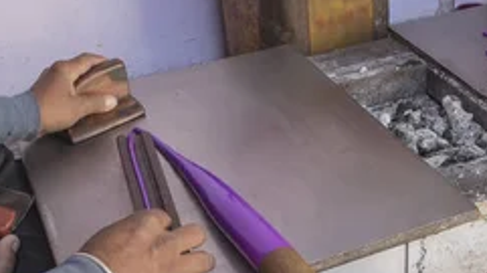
| distance from camera to the metal plate located at column 259, row 160 | 1.40 meters. |
